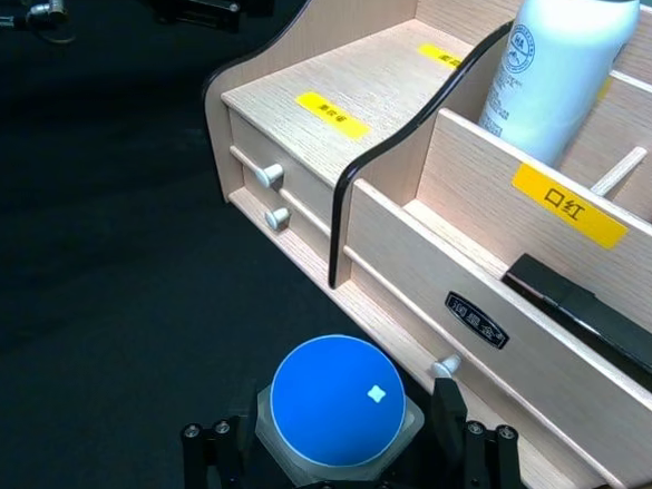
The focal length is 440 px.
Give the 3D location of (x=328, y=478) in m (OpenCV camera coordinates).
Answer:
(0.001, 0.087, 0.160)

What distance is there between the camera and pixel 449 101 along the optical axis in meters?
0.22

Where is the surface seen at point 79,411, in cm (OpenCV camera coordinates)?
(-12.5, 8.5, 21.8)

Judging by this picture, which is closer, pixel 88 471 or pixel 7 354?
pixel 88 471

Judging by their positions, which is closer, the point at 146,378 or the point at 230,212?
the point at 146,378

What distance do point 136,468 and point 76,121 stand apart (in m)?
0.30

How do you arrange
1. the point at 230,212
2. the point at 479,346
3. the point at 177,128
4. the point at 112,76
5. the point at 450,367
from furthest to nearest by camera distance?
the point at 112,76 > the point at 177,128 > the point at 230,212 > the point at 450,367 > the point at 479,346

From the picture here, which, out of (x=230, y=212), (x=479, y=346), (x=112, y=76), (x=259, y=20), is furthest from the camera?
(x=259, y=20)

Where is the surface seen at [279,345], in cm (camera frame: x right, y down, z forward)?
(-2.6, 5.7, 24.5)

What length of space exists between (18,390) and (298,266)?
0.541ft

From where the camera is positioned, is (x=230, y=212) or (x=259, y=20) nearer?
(x=230, y=212)

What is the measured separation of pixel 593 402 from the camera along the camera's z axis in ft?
0.50

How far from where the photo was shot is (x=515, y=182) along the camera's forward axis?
201 millimetres

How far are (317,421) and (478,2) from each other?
27.8 centimetres

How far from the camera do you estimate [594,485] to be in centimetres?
18.5

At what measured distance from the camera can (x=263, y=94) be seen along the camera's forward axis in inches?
10.20

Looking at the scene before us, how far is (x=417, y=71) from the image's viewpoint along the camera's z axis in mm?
283

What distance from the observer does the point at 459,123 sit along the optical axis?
21.0 cm

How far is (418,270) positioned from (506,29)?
129 mm

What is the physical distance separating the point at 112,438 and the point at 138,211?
0.511ft

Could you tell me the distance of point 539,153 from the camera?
206 millimetres

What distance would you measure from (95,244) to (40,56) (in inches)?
11.05

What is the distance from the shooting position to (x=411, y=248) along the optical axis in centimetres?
19.2
